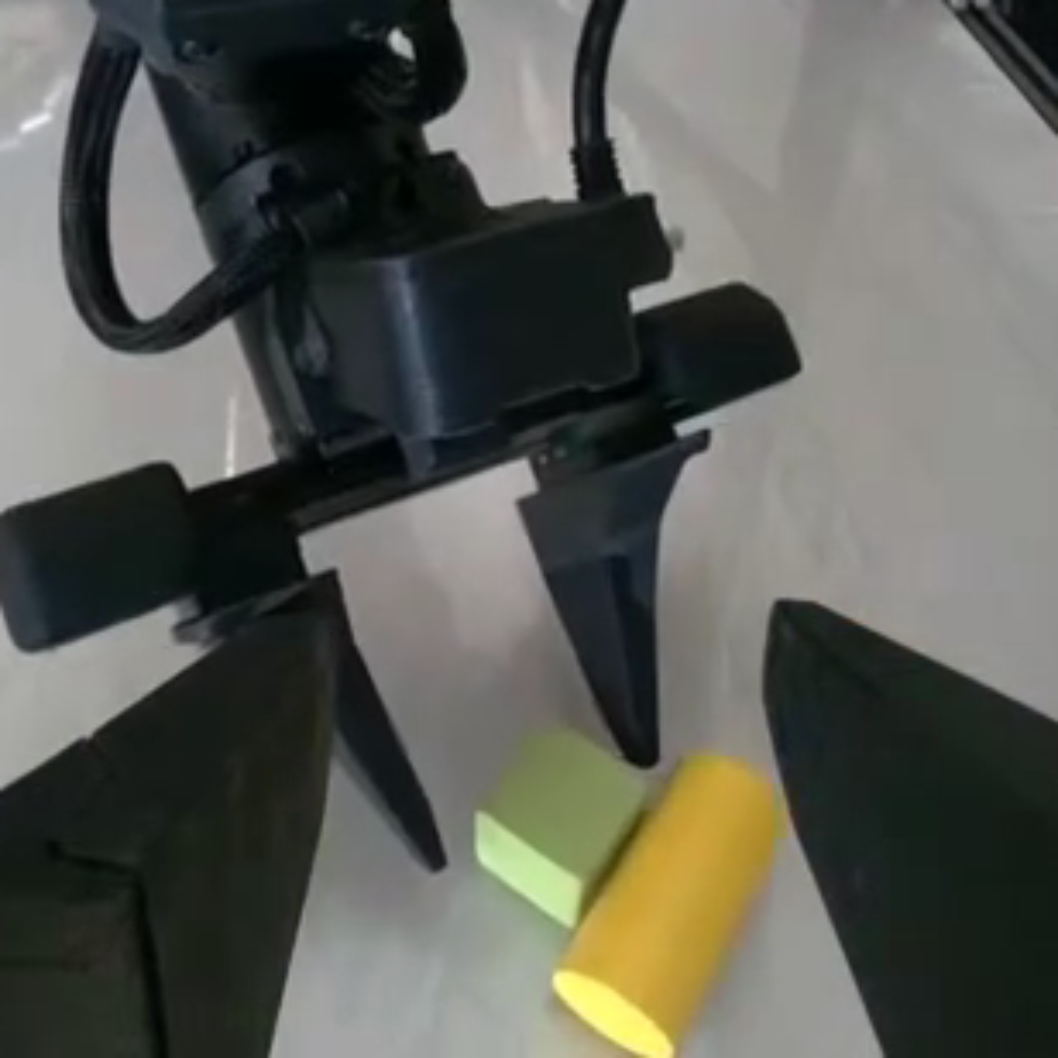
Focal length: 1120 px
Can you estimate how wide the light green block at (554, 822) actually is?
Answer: 30 mm
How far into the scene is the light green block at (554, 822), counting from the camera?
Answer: 248 mm
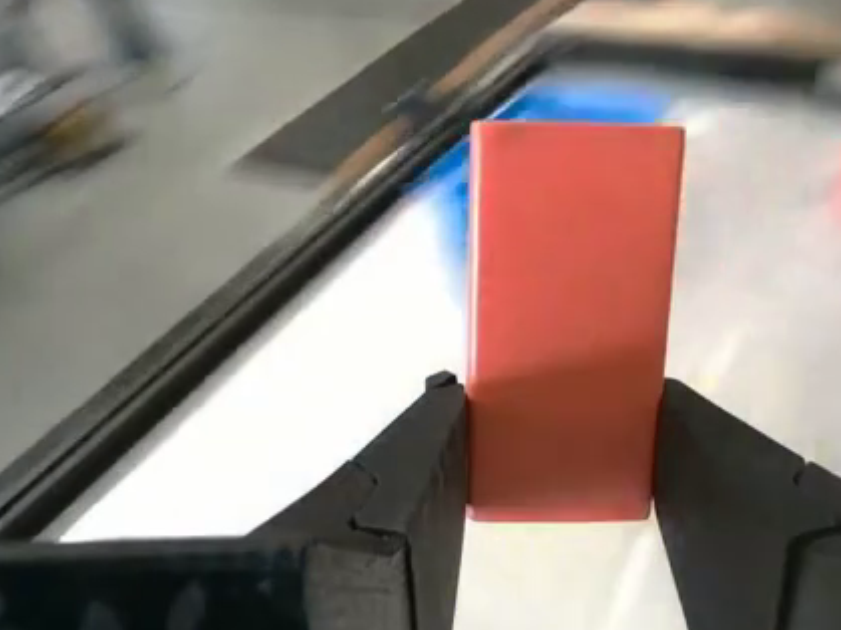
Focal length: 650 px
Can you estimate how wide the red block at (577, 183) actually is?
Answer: 28 mm
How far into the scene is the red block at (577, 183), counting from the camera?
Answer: 90 mm
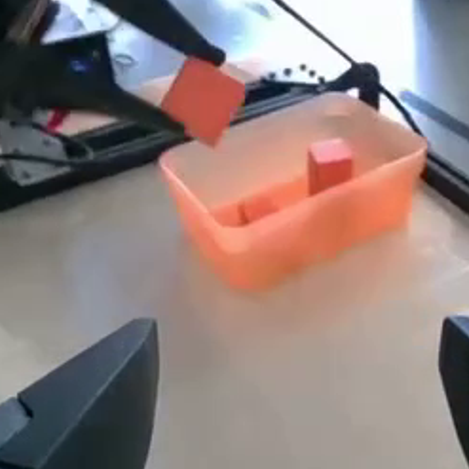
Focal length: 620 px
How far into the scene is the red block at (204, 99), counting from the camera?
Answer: 270 mm
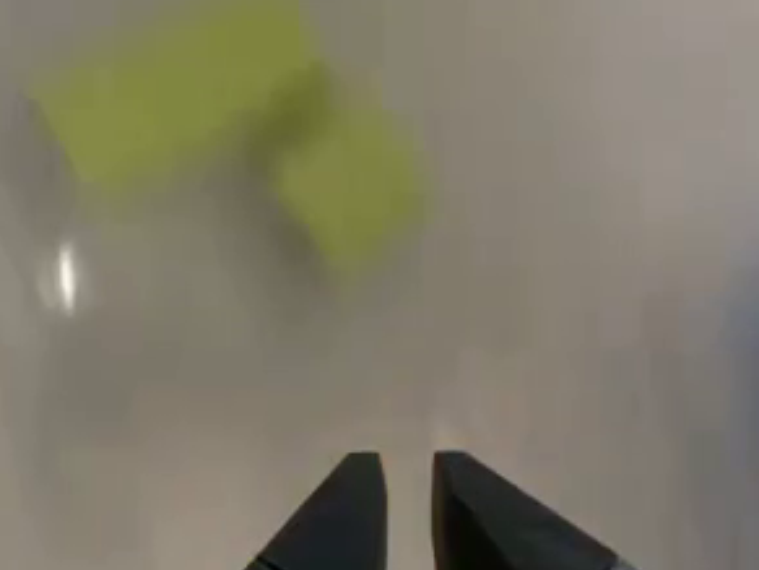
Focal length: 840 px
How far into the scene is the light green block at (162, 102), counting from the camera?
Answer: 180 mm
